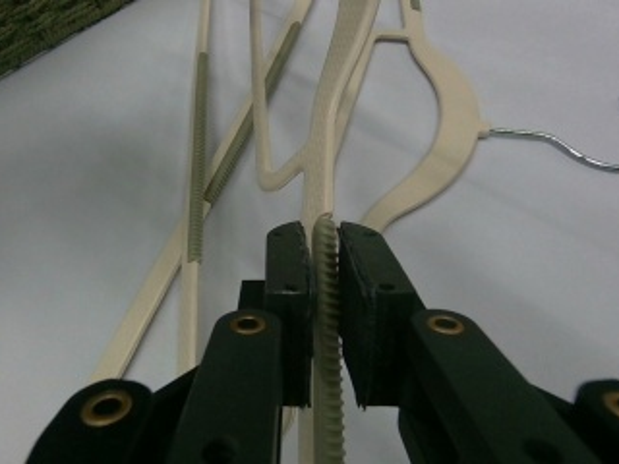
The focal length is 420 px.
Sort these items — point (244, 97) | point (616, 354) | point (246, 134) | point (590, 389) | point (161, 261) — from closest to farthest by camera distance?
point (590, 389), point (616, 354), point (161, 261), point (246, 134), point (244, 97)

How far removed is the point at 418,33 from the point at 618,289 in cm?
18.1

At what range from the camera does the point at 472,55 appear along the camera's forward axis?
0.248 m

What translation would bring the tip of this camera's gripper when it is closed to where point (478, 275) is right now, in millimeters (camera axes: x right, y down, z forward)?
(65, 11, 59)

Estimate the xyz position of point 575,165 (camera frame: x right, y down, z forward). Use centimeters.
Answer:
(12.0, -3.0, 19.8)

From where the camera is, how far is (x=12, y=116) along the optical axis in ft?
0.844

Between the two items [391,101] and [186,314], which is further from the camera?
[391,101]

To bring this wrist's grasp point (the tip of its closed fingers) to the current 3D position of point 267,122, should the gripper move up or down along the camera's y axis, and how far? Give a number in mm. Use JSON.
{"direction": "up", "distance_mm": 67}

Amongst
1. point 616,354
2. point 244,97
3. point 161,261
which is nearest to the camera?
point 616,354

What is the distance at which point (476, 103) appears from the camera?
0.736 ft

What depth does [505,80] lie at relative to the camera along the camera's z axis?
0.766 ft

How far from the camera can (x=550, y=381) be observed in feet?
0.482

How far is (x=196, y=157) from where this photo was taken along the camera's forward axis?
0.220 m

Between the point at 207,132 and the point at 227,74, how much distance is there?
0.052 m

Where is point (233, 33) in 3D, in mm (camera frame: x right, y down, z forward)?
(-53, -137, 286)

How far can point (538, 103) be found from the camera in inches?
8.72

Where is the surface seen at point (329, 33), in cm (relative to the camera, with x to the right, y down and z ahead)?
(1.3, -12.9, 27.5)

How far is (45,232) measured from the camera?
0.662ft

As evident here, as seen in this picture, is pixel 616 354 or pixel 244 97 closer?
pixel 616 354

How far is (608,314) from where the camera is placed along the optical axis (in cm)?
15.9

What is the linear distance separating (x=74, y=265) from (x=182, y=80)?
0.449 ft

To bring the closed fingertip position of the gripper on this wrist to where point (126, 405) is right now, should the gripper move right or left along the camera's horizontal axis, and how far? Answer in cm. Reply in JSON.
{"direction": "left", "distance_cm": 2.7}

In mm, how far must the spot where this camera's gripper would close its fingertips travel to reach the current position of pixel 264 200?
95

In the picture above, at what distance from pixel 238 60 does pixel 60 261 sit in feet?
0.533

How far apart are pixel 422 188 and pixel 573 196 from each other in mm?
63

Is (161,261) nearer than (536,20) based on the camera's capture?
Yes

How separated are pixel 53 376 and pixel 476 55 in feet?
0.882
